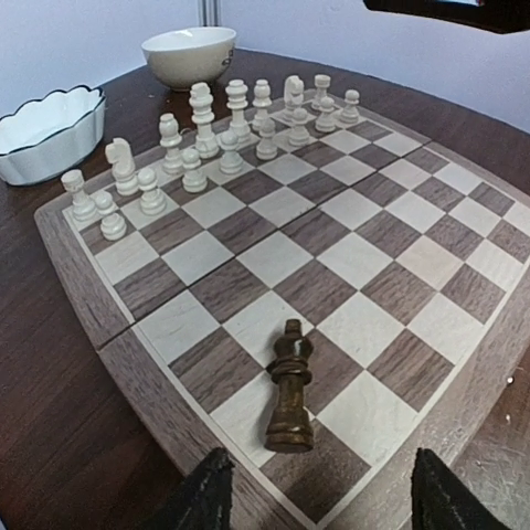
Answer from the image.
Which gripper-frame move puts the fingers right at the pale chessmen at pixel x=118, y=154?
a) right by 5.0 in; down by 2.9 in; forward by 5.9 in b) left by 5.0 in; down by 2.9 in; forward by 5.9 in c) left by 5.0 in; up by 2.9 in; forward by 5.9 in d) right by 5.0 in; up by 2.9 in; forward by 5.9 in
c) left by 5.0 in; up by 2.9 in; forward by 5.9 in
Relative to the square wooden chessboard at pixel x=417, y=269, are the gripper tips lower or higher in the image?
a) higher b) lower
b) lower
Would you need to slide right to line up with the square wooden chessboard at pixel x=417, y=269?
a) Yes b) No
a) Yes
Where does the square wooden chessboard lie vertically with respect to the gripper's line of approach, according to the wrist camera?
up by 0.4 in
